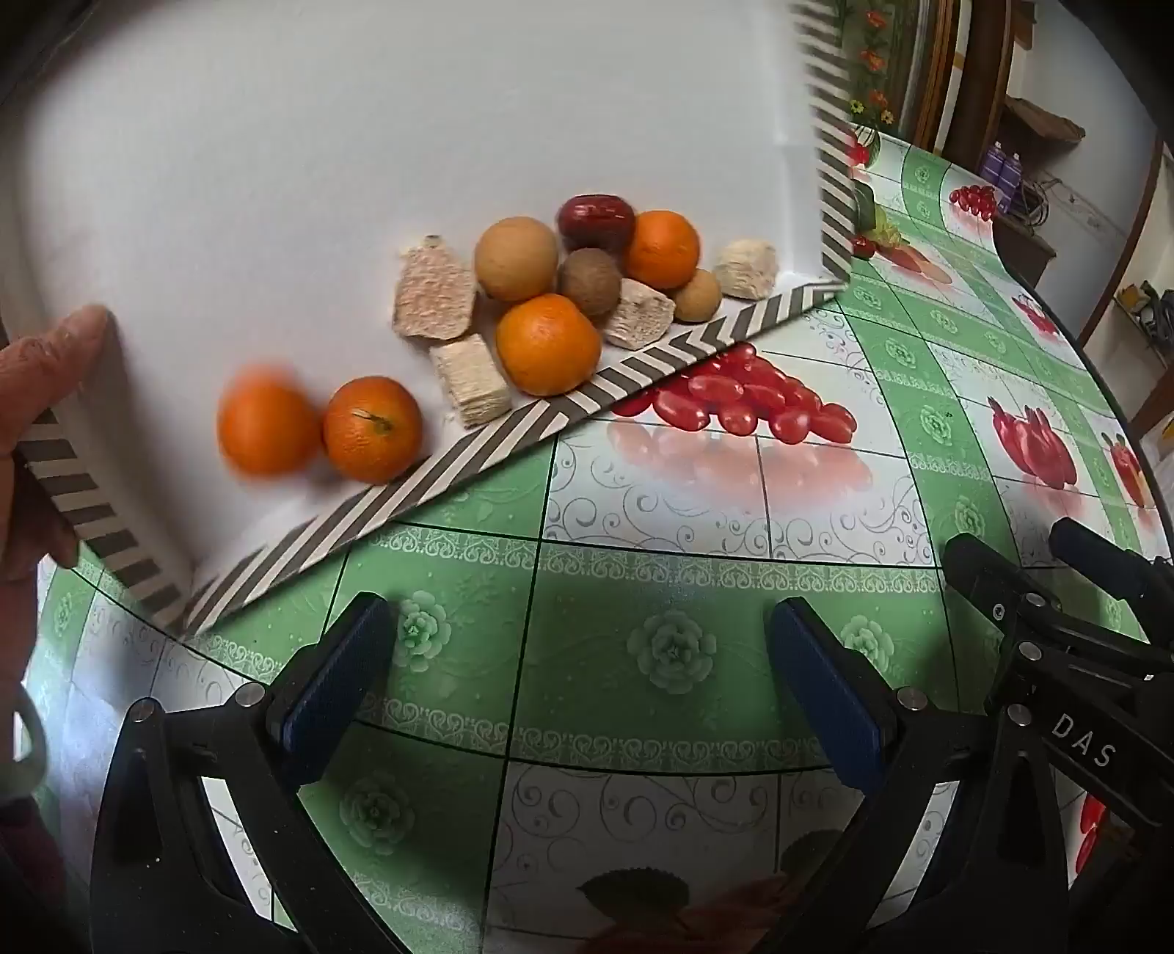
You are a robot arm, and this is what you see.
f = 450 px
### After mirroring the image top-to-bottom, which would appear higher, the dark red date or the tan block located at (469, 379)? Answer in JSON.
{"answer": "the tan block"}

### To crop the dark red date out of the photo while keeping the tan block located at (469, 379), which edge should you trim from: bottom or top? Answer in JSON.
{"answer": "top"}

